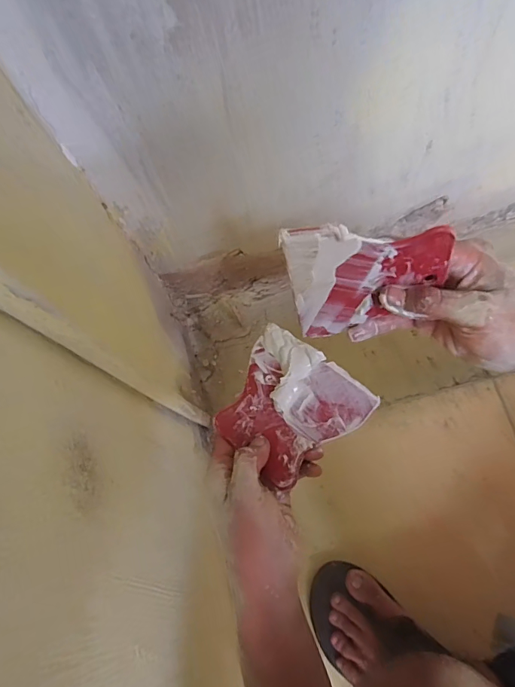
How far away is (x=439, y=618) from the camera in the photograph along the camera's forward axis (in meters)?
0.564

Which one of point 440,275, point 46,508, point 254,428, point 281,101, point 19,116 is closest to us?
point 46,508

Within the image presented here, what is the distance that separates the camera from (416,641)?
51.9cm

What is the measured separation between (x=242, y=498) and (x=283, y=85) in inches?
12.34

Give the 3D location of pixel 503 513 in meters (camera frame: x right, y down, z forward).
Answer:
(0.338, 0.234, 0.585)

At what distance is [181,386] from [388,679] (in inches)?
14.92

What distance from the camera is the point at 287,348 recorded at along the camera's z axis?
1.278 feet

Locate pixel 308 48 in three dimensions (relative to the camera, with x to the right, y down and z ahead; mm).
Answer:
(36, -207, 298)

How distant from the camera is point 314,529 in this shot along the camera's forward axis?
603 mm

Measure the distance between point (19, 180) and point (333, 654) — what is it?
628mm

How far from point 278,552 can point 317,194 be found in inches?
13.78

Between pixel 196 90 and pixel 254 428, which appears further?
pixel 254 428

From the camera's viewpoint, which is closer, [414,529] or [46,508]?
[46,508]

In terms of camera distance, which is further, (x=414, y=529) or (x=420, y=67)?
(x=414, y=529)

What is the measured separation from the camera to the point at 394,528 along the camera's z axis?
0.601 m

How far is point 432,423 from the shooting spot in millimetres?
618

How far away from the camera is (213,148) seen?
1.179ft

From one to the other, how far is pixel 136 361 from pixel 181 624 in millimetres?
225

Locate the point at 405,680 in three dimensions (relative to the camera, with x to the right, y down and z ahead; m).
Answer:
(0.077, 0.176, 0.222)

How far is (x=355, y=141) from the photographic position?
39.9 centimetres

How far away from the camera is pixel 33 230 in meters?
0.243

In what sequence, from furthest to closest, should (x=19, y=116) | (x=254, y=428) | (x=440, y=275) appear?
(x=254, y=428), (x=440, y=275), (x=19, y=116)

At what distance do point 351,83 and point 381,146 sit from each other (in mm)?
91
